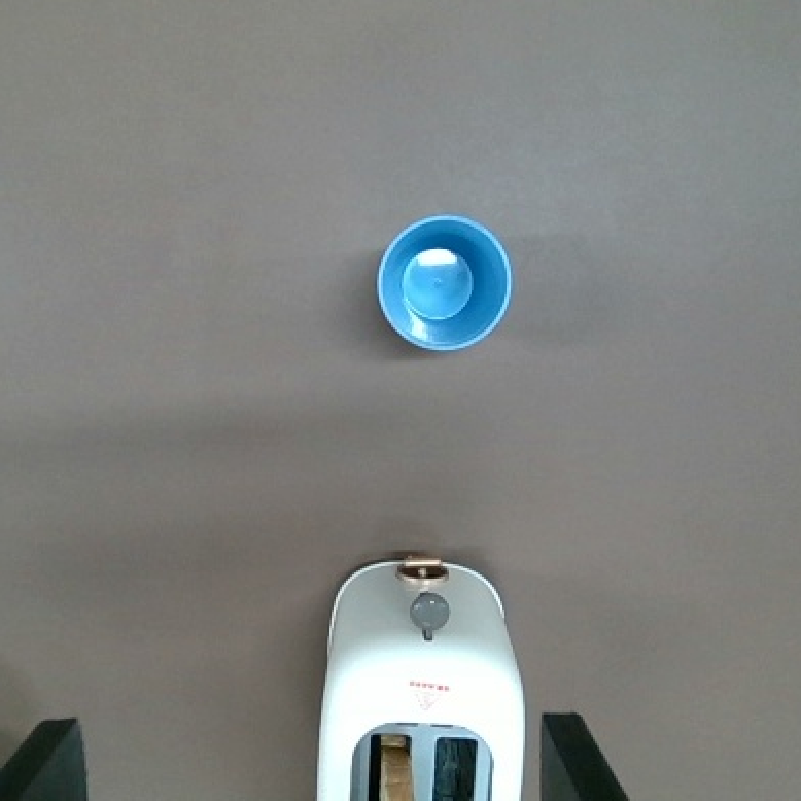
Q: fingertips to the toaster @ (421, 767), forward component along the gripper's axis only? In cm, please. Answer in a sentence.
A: The axial distance from the jaws to the toaster @ (421, 767) is 33.3 centimetres.
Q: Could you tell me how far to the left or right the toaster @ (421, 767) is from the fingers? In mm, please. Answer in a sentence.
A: I need to move sideways to line up with the toaster @ (421, 767), and the move is 50 millimetres to the right.
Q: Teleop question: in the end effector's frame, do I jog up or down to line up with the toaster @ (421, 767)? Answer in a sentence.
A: In the gripper frame, the vertical direction toward the toaster @ (421, 767) is down.
